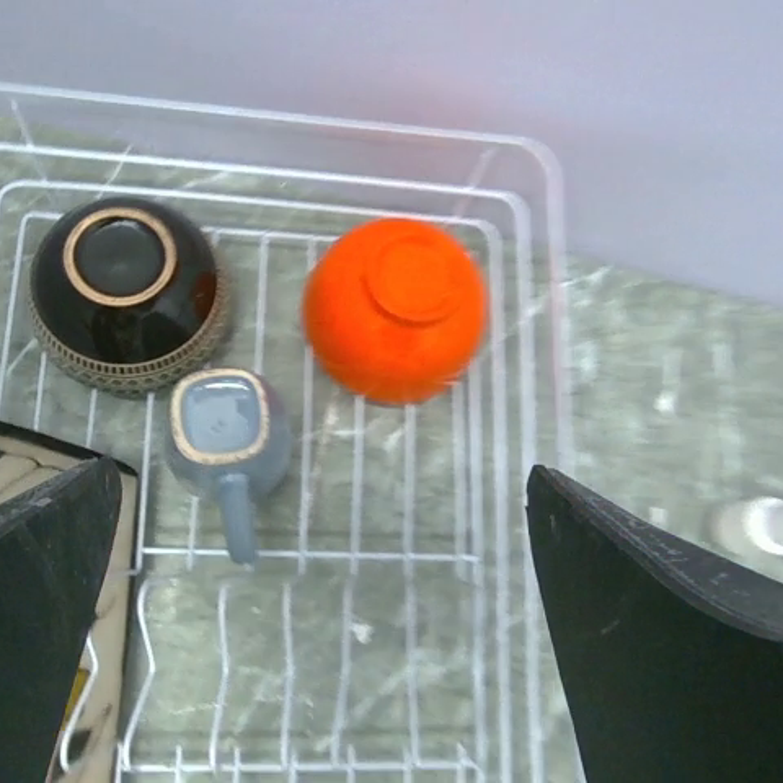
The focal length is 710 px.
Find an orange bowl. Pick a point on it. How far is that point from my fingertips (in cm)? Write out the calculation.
Where the fingertips would meet: at (321, 478), depth ~ 14.9 cm
Orange bowl: at (397, 289), depth ~ 37.1 cm
Ahead = object depth - fingertip depth = 37.1 - 14.9 = 22.2 cm
Right of the fingertips ~ 3.1 cm
Down from the fingertips ~ -7.3 cm
Straight-line distance = sqrt(ahead**2 + right**2 + down**2) = sqrt(22.2**2 + 3.1**2 + (-7.3)**2) = 23.6 cm
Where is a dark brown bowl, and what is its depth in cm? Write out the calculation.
Location: (129, 281)
Opposite edges: (38, 339), (212, 252)
Apparent size = sqrt((212 - 38)**2 + (339 - 252)**2) = 195 px
Physical size ~ 10.0 cm
Distance from the camera = focal length * physical size / apparent size = 710 * 10.0 / 195 = 36.4 cm
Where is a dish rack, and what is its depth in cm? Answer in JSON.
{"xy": [349, 661], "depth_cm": 40.6}
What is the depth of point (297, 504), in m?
0.422
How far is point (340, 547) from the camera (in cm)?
42.0
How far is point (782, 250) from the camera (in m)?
0.438
